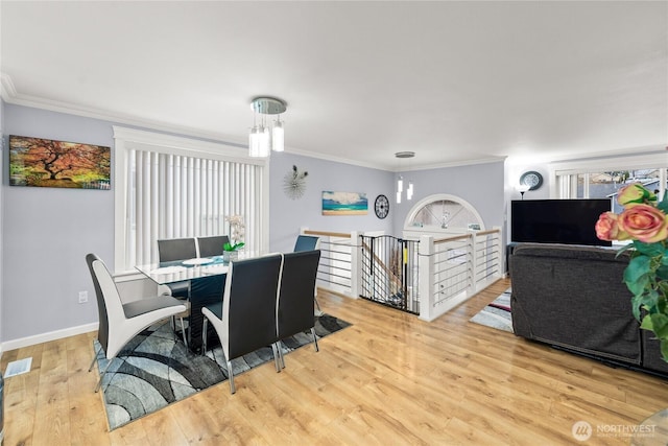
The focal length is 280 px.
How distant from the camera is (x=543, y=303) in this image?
2.58m

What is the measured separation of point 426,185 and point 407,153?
5.30 feet

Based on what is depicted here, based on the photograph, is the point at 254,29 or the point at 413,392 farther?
the point at 413,392

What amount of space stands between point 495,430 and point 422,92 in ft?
8.35

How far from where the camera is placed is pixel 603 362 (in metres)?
2.38

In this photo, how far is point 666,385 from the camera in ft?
6.79

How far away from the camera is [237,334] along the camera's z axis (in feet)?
6.76

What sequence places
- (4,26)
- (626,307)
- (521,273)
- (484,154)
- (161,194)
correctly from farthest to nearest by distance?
(484,154)
(161,194)
(521,273)
(626,307)
(4,26)

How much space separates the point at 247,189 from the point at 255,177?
238 millimetres

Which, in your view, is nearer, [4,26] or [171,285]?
[4,26]

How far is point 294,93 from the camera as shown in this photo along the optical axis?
8.36 feet

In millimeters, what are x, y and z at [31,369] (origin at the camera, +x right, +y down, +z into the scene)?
(-2464, 1192, 2314)

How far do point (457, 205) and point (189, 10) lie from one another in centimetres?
582

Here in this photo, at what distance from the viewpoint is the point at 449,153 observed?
506 centimetres

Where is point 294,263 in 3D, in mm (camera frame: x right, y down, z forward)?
(-312, 325, 2266)

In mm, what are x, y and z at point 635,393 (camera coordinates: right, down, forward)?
(2111, 1193, 1990)

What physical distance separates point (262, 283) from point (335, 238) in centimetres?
339

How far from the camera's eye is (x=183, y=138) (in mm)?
3623

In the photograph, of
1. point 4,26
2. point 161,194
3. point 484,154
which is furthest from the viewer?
point 484,154

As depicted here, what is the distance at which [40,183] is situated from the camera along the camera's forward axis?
8.93 ft

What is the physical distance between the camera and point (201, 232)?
386cm

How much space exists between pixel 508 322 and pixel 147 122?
187 inches

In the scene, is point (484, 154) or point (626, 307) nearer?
point (626, 307)
